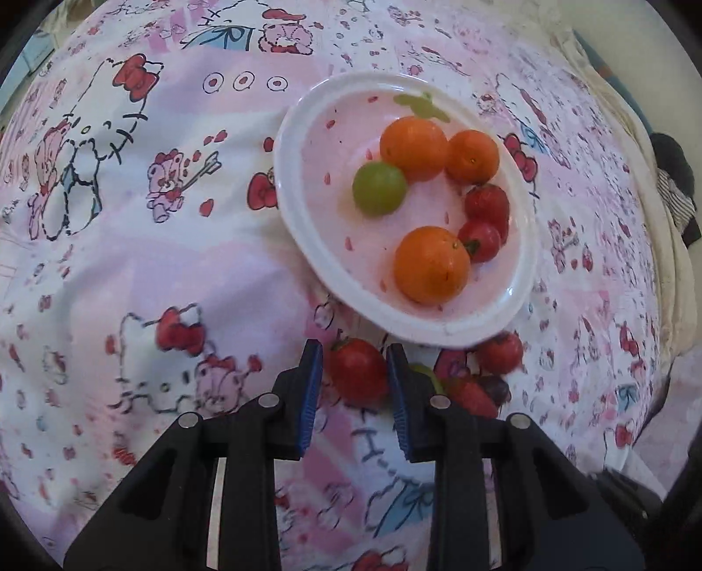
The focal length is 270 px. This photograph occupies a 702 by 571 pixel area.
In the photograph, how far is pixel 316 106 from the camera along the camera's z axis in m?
0.141

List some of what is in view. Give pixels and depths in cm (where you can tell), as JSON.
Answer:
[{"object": "red tomato", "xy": [359, 371], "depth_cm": 11.3}, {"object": "white plate", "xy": [299, 211], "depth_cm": 12.3}, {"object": "dark garment", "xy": [674, 185]}]

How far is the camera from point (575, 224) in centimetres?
21.7

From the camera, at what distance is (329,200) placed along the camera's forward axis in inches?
5.91

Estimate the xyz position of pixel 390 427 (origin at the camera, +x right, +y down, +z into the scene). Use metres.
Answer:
(0.020, 0.078, 0.130)

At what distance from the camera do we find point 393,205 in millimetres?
147

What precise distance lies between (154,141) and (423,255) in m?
0.171

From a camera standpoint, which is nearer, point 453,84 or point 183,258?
point 183,258

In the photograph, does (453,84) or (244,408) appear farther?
(453,84)

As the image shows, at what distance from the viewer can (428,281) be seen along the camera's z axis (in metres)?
0.134

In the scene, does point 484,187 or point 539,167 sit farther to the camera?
point 539,167

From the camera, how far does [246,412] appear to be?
0.070m

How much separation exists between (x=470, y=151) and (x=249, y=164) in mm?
145

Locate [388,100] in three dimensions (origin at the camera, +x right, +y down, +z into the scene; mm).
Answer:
(27, -138, 171)

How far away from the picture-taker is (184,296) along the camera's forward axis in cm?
10.0

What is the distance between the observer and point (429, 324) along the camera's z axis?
137 millimetres

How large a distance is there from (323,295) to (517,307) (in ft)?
0.420

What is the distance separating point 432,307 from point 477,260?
4.8 cm
